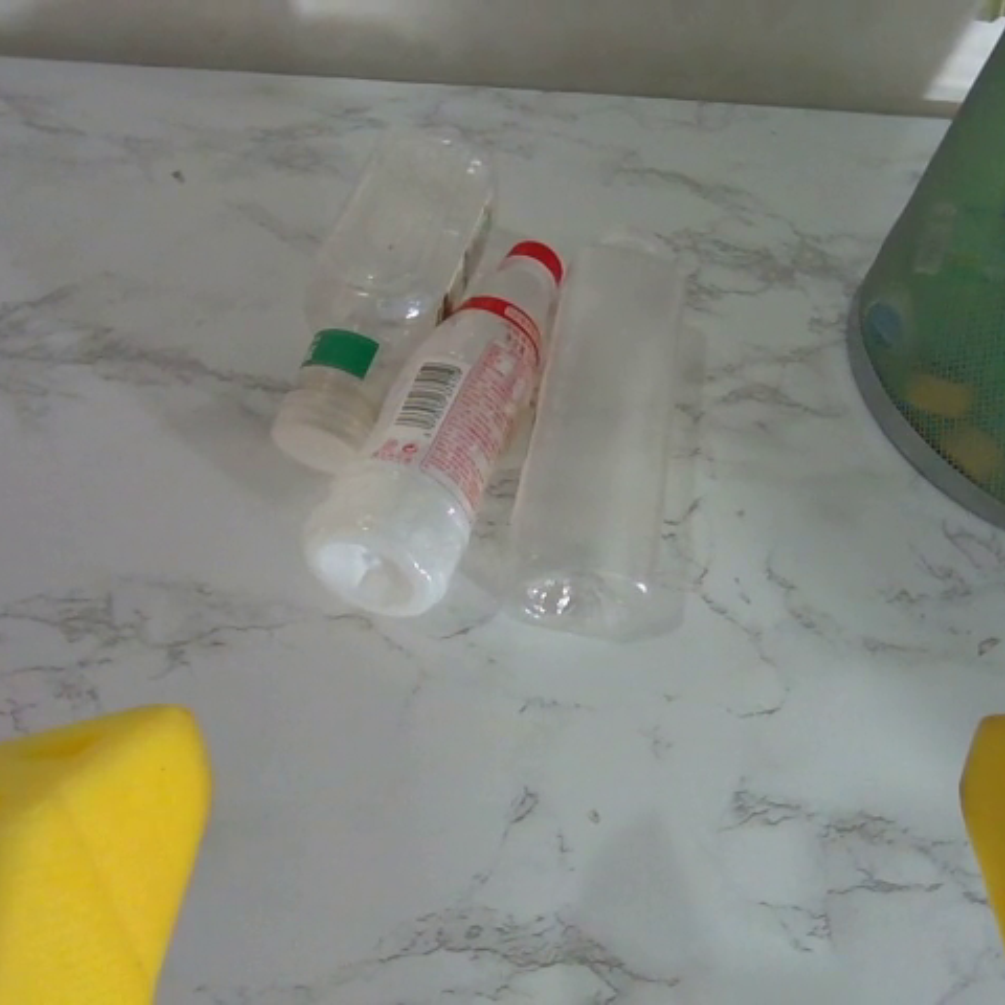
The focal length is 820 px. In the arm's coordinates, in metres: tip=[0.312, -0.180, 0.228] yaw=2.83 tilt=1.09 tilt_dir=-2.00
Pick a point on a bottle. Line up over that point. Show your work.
Bottle: at (386, 539)
Spot straight below the gripper: (445, 918)
Error right in the picture ≈ -0.035 m
Error up in the picture ≈ 0.111 m
Picture right, in the arm's axes = (cos(yaw), sin(yaw)) = (cos(2.83), sin(2.83)) = (-0.952, 0.307)
Picture up, in the arm's axes = (-sin(yaw), cos(yaw)) = (-0.307, -0.952)
Move = error right * picture right + error up * picture up = -0.035 * (-0.952, 0.307) + 0.111 * (-0.307, -0.952) = (-0.001, -0.116) m
New position = tip + move = (0.312, -0.180) + (-0.001, -0.116) = (0.311, -0.296) m
Length of the move = sqrt((-0.001)^2 + (-0.116)^2) = 0.116 m
Lined up already (within 0.02 m)? 0.116 >= 0.02, so no
